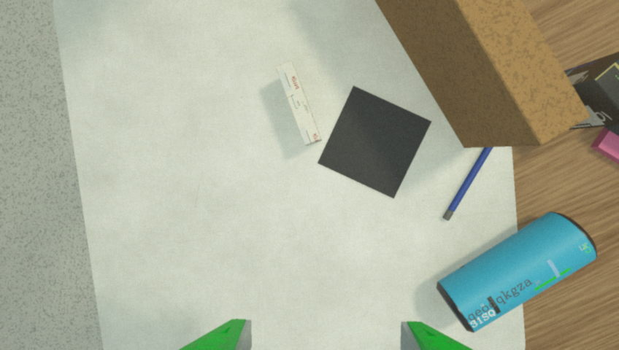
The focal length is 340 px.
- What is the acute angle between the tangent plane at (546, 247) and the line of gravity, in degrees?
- about 56 degrees
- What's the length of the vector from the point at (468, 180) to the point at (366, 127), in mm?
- about 114 millimetres
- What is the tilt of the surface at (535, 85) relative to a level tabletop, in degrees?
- about 0 degrees
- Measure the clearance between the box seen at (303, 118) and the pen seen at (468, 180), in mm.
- about 146 millimetres
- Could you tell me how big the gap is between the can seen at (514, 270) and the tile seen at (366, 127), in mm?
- about 91 millimetres
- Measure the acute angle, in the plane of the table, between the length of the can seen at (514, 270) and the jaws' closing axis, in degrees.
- about 35 degrees
